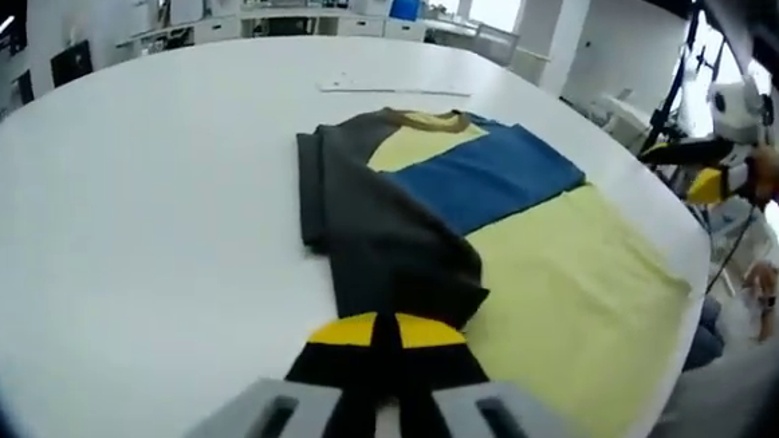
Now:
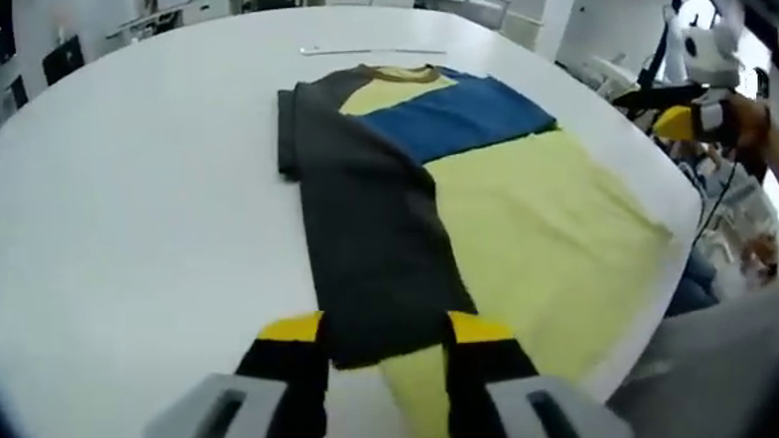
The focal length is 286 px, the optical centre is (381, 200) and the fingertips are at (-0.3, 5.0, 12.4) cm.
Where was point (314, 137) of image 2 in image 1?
[346, 201]
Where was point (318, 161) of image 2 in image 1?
[351, 232]
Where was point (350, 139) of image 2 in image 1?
[384, 205]
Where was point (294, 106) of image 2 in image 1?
[320, 158]
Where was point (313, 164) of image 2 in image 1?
[345, 235]
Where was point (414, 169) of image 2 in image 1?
[456, 241]
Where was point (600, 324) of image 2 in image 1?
[629, 391]
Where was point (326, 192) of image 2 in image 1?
[359, 269]
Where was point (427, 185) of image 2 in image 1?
[472, 263]
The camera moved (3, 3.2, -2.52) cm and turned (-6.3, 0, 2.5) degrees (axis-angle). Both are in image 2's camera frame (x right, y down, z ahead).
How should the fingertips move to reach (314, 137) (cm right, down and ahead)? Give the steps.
In image 1: (346, 201)
Lens distortion: too large to triangulate
Depth by eye ≈ 24.7 cm
Right of the camera ≈ -6.0 cm
Down from the camera ≈ -5.7 cm
From the fingertips = (right, down, depth) - fingertips = (-6.0, -5.7, 24.7) - (-0.3, 5.0, 12.4) = (-5.7, -10.7, 12.3) cm
Between the fingers? no
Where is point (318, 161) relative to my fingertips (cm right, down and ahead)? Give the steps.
In image 1: (351, 232)
Lens distortion: small
Without the rotation = (351, 232) rotated by (6.3, 0, -2.5) degrees = (352, 202)
Parallax in y = 202 - 161 = 41 px
Pixels from centre = 202 - 200 = 2 px
Depth = (focal length × move down - pixels from centre × move ahead) / parallax = (286 × 3.2 - 2 × (-2.52)) / 41 = (915.2 - (-5.04)) / 41 = 920.24 / 41 = 22.4 cm
Right of the camera ≈ -5.1 cm
Down from the camera ≈ -3.2 cm
From the fingertips = (right, down, depth) - fingertips = (-5.1, -3.2, 22.4) - (-0.3, 5.0, 12.4) = (-4.8, -8.2, 10.0) cm
Between the fingers? no
